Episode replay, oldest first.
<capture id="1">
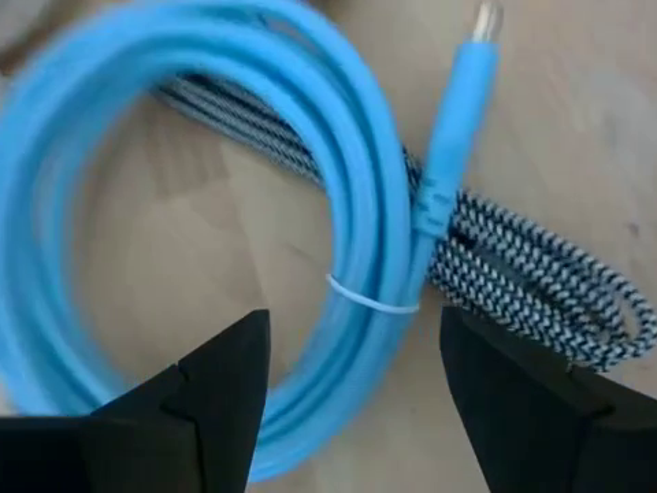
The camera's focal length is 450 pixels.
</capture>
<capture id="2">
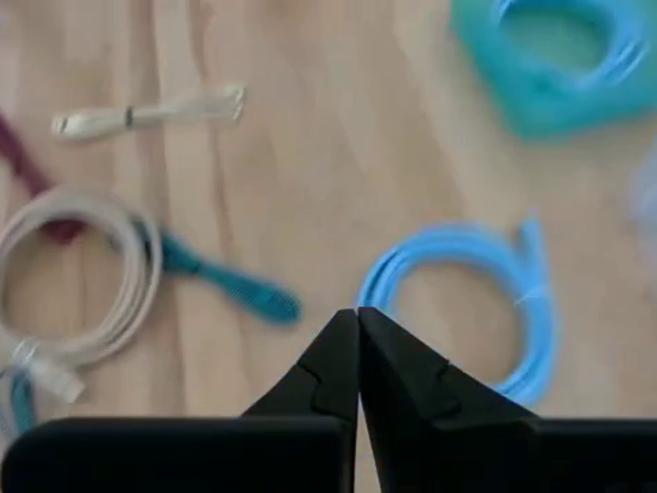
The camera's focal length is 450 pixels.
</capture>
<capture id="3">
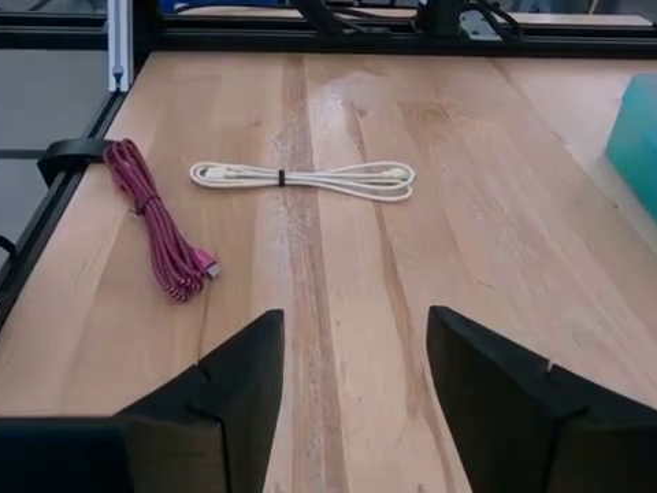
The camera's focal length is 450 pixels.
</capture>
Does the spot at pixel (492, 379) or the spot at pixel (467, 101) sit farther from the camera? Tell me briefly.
The spot at pixel (467, 101), I'd say.
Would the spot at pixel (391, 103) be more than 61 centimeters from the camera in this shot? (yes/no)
No.
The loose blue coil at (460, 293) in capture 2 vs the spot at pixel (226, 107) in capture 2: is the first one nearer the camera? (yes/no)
Yes.
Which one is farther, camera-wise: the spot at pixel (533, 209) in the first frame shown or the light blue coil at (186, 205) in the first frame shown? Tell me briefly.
I'd go with the light blue coil at (186, 205) in the first frame shown.
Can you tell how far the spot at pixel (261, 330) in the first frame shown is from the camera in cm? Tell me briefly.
It's about 9.3 centimeters away.
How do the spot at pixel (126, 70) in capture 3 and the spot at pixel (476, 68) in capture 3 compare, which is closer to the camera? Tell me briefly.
The spot at pixel (126, 70) in capture 3, it seems.
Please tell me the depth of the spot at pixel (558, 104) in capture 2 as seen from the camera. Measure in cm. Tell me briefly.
Its depth is about 36.6 centimeters.
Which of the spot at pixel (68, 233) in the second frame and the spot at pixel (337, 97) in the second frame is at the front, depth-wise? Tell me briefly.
I'd say the spot at pixel (68, 233) in the second frame.
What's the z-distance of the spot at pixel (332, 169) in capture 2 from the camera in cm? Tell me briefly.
Roughly 37.3 centimeters.
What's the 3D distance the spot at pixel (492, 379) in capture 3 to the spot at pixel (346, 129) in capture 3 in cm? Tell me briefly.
That's roughly 37.2 centimeters.
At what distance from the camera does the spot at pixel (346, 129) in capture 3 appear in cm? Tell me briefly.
I'd estimate 42.3 centimeters.
